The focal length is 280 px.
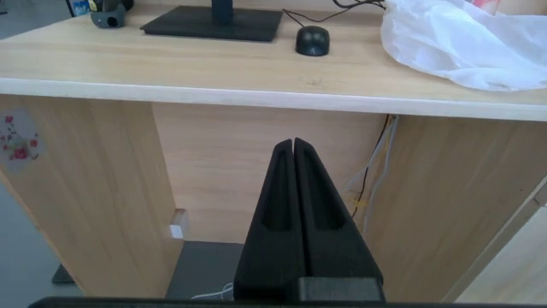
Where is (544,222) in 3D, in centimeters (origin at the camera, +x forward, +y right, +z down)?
(43.5, 42.9, 10.1)

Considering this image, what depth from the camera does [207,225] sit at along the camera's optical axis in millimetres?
1236

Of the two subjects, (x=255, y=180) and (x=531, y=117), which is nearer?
(x=531, y=117)

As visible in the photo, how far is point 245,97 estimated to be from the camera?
30.2 cm

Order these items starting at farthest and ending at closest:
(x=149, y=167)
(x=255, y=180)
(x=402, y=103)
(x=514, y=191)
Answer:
(x=255, y=180) → (x=149, y=167) → (x=514, y=191) → (x=402, y=103)

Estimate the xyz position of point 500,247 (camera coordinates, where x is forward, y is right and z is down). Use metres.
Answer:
(0.485, 0.402, 0.158)

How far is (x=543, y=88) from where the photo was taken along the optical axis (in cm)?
31.9

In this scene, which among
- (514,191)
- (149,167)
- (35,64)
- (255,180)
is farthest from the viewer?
(255,180)

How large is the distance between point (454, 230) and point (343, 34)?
470 mm

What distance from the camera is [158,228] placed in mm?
990

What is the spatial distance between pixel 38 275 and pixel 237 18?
131.8cm

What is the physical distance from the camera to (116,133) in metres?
0.70

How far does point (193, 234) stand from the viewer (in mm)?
1283

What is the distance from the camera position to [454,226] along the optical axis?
0.59m

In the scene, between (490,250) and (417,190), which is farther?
(417,190)

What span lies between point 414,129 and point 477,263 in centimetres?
35.8

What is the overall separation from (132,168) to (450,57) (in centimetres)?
77.6

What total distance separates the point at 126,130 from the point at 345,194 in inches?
30.41

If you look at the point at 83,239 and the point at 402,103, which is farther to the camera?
the point at 83,239

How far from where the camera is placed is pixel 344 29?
1.668 ft

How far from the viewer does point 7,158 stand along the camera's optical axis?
421mm

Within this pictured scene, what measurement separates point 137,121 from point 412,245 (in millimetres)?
842

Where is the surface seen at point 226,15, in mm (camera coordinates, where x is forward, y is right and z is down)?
(543, -92, -279)
